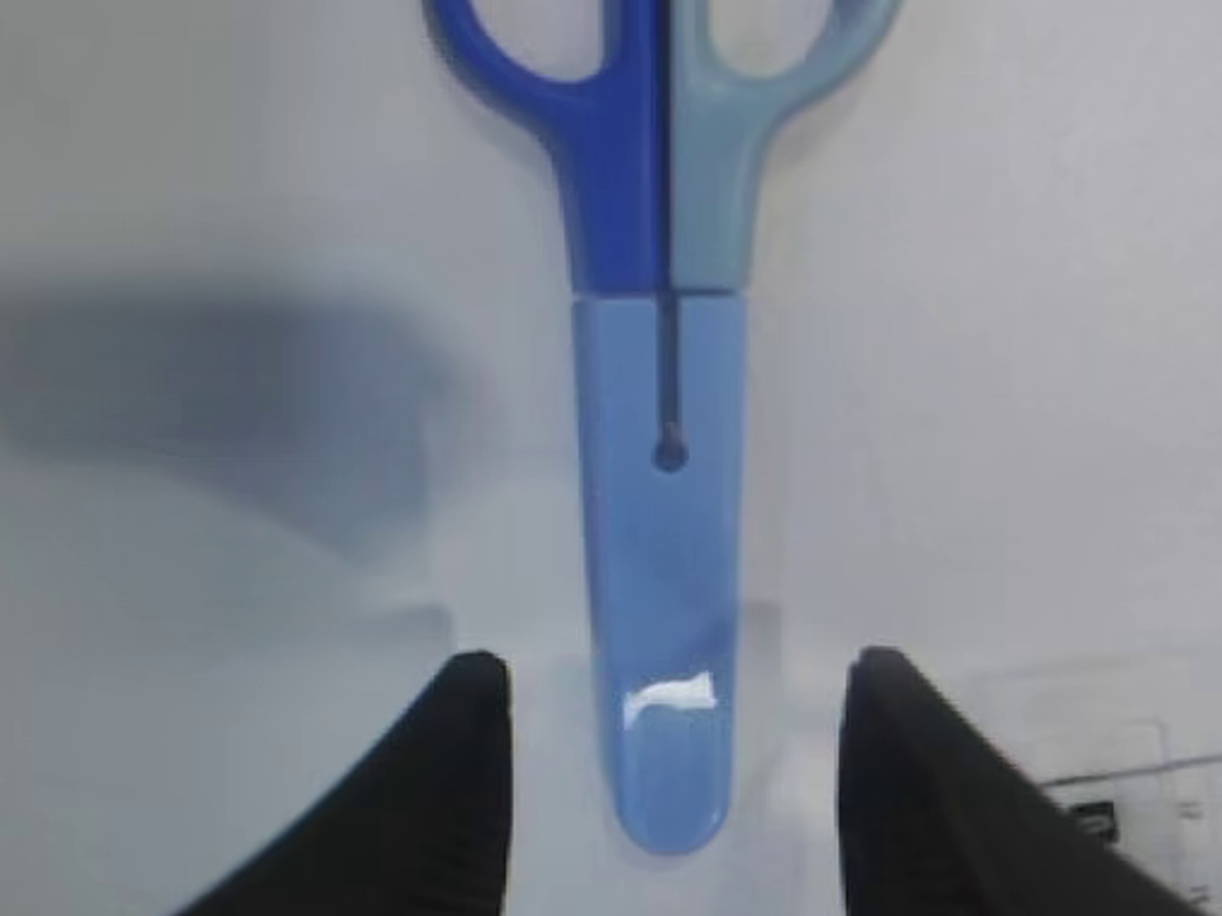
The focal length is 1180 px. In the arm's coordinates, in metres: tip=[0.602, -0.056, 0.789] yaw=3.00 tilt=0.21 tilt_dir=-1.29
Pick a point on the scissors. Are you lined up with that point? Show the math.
Scissors: at (659, 136)
Spot straight below the gripper: (689, 643)
Offset right in the picture ≈ -0.004 m
Offset up in the picture ≈ 0.060 m
Picture right, in the arm's axes = (cos(yaw), sin(yaw)) = (cos(3.00), sin(3.00)) = (-0.990, 0.141)
Picture up, in the arm's axes = (-sin(yaw), cos(yaw)) = (-0.141, -0.990)
Move = offset right × picture right + offset up × picture up = -0.004 × (-0.990, 0.141) + 0.060 × (-0.141, -0.990) = (-0.004, -0.060) m
Goal = tip + move = (0.602, -0.056) + (-0.004, -0.060) = (0.598, -0.116) m
Length of the move = √((-0.004)² + (-0.060)²) = 0.060 m
Lined up (within 0.02 m)? 0.060 ≥ 0.02, so no
